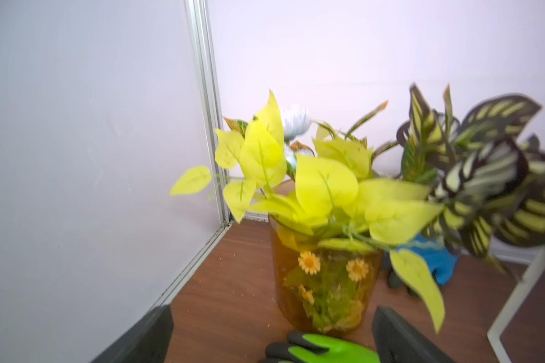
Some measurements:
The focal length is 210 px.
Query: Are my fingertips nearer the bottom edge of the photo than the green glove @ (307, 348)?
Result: No.
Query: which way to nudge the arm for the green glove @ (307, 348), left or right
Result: It's right for the green glove @ (307, 348).
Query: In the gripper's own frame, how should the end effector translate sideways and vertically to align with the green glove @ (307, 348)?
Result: It's 5.2 centimeters to the right and 20.1 centimeters down in the gripper's frame.
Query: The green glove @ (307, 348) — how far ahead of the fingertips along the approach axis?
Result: 9.1 centimeters more.
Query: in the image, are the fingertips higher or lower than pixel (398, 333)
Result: The fingertips are higher in the image.
